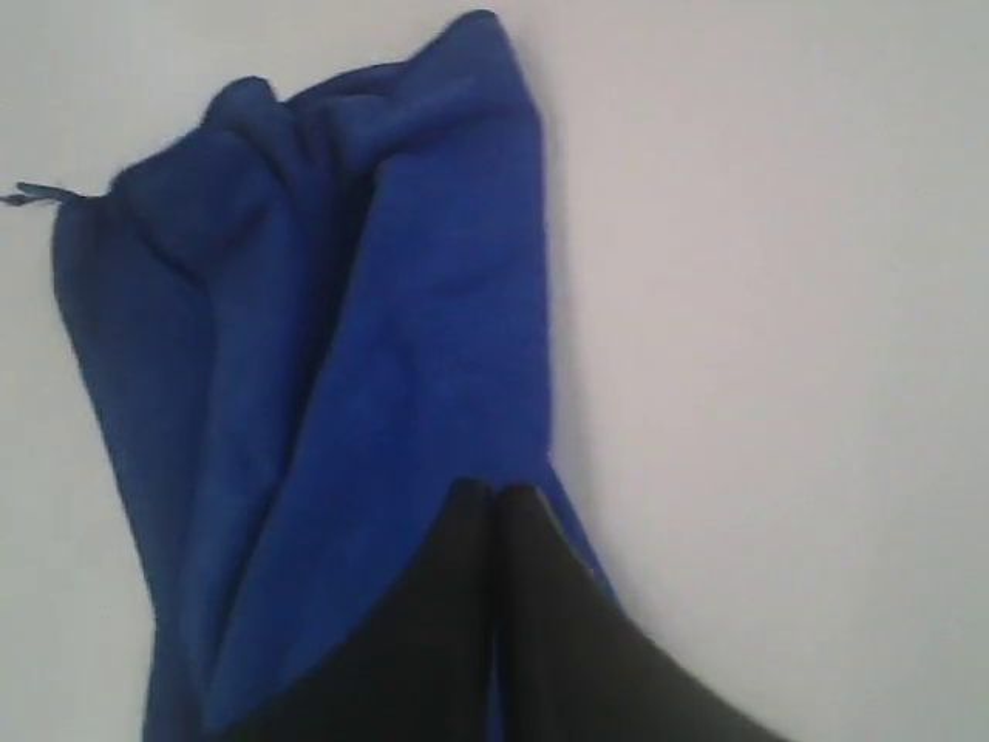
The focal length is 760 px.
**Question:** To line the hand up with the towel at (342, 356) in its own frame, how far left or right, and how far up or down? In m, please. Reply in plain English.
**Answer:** Aligning the claw with the towel at (342, 356) in gripper coordinates takes 0.053 m left and 0.033 m down.

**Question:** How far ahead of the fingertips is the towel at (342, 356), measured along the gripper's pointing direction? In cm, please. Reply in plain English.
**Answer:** Depth-wise, along the approach, the towel at (342, 356) lies in front of the fingers by 16.1 cm.

